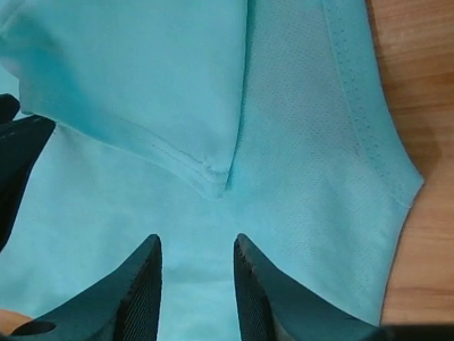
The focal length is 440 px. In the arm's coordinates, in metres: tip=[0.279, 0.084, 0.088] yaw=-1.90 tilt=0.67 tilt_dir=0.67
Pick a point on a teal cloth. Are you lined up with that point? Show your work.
Teal cloth: pixel (195, 47)
Where the gripper would land if lowered vertically: (287, 162)
Offset right in the image ≈ -0.046 m
Offset up in the image ≈ 0.046 m
Image right, in the arm's axes = (cos(yaw), sin(yaw)) = (cos(-1.90), sin(-1.90)) = (-0.323, -0.946)
Image up, in the arm's axes = (-sin(yaw), cos(yaw)) = (0.946, -0.323)
Move = offset right × image right + offset up × image up = -0.046 × (-0.323, -0.946) + 0.046 × (0.946, -0.323) = (0.058, 0.029) m
New position = tip + move = (0.279, 0.084) + (0.058, 0.029) = (0.337, 0.113) m
Length of the move = √(0.058² + 0.029²) = 0.065 m
Lined up (within 0.02 m)? 0.065 ≥ 0.02, so no
